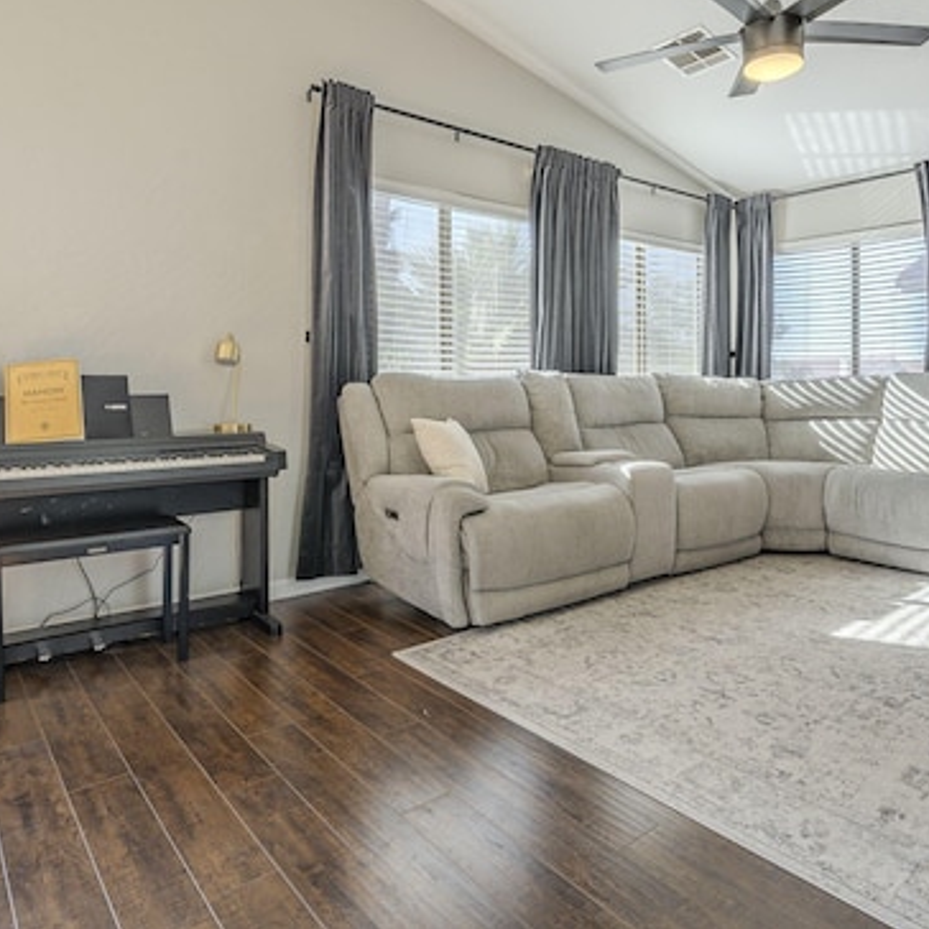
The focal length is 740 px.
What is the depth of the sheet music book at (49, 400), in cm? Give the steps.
Endpoints: (43, 359), (43, 442)
Physical span ≈ 31.0 cm
Span in pixels = 442 - 359 = 83 px
Depth = focal length × physical span / span in pixels = 740 × 31.0 / 83 = 276.4 cm
